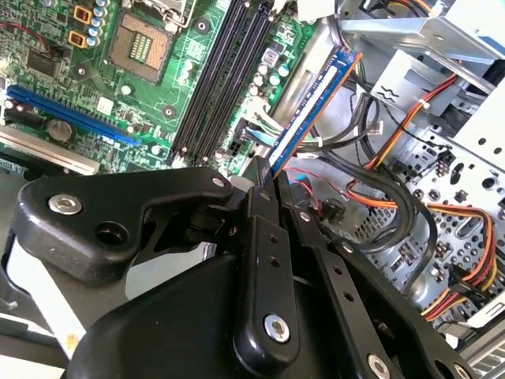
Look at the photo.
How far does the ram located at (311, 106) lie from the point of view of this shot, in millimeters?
143
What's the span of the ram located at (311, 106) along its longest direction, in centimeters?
6.3
